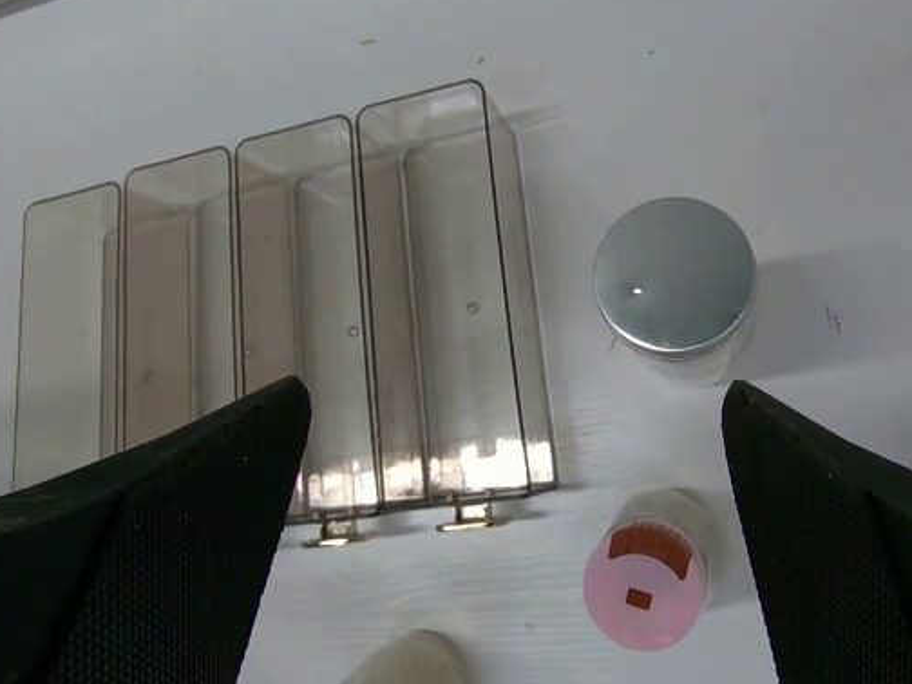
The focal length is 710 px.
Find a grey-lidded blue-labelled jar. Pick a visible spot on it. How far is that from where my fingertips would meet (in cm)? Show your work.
Where the fingertips would meet: at (512, 394), depth ≈ 14.9 cm
Grey-lidded blue-labelled jar: at (672, 281), depth ≈ 25.2 cm
Ahead = object depth - fingertip depth = 25.2 - 14.9 = 10.3 cm
Right of the fingertips ≈ 5.2 cm
Down from the fingertips ≈ -2.7 cm
Distance = √(ahead² + right² + down²) = √(10.3² + 5.2² + (-2.7)²) = 11.8 cm
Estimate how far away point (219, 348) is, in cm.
47.0
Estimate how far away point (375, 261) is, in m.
0.45
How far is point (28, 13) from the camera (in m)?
0.58
